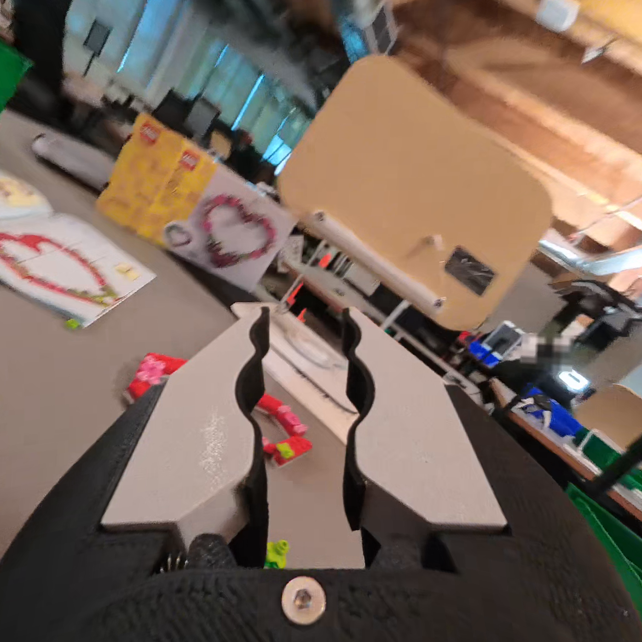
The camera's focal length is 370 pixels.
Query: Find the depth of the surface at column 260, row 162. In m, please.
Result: 4.547 meters.
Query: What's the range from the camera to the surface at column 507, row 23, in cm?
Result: 400.3 centimeters.
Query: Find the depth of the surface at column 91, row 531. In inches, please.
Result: 2.3 inches.
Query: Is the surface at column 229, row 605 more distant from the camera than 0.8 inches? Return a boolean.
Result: True
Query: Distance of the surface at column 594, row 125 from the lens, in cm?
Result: 386.7 centimeters.
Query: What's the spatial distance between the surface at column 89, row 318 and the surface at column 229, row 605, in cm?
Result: 29.5 centimeters.
